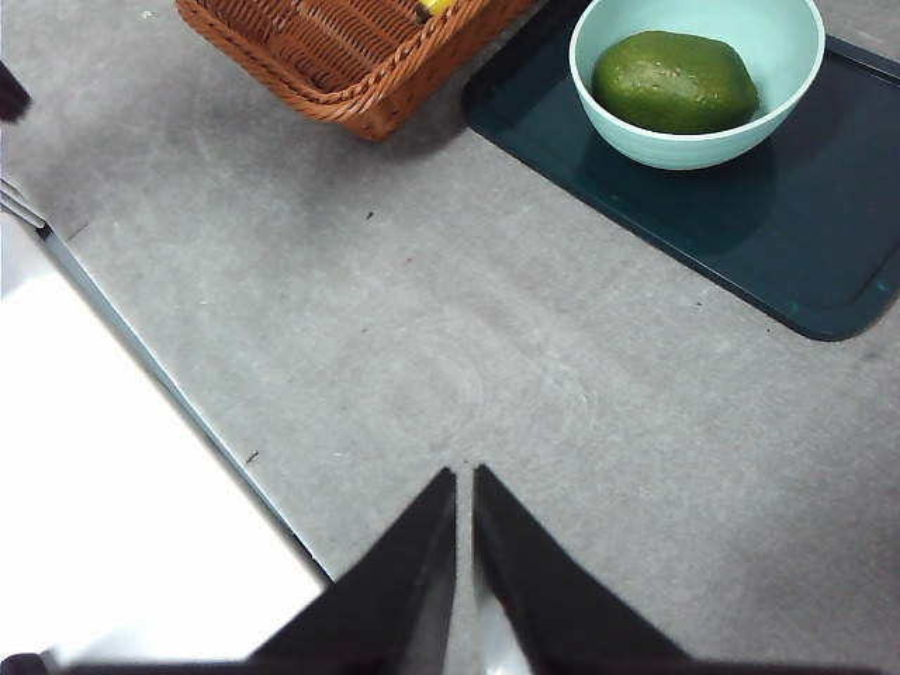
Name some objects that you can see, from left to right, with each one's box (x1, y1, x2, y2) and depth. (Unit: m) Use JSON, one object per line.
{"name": "brown wicker basket", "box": [176, 0, 533, 139], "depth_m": 0.426}
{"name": "dark tray", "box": [464, 0, 900, 340], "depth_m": 0.325}
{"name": "light teal bowl", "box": [570, 0, 825, 170], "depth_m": 0.322}
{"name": "green avocado", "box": [592, 31, 759, 134], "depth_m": 0.320}

